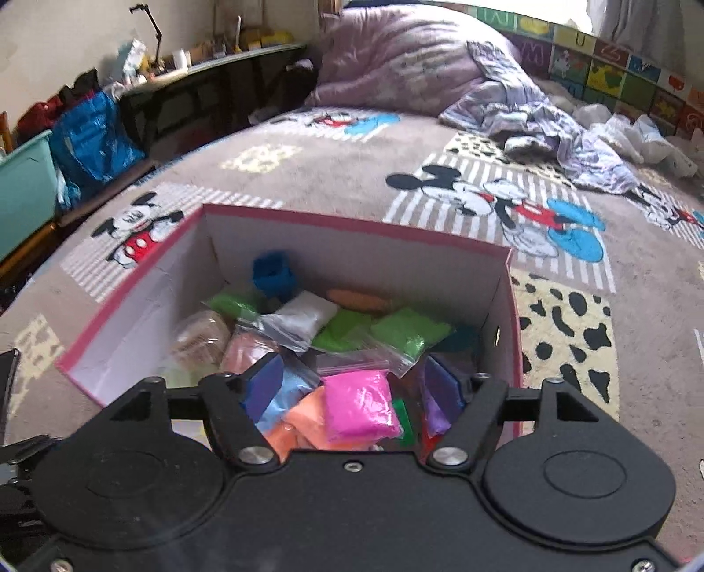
Question: Do you know how wide the magenta pouch @ column 357, row 398 is (centimetres)?
Answer: 4.0

Question: How far is the blue bag @ column 91, row 148 from the magenta pouch @ column 357, row 398 (centimetres)?
Answer: 121.2

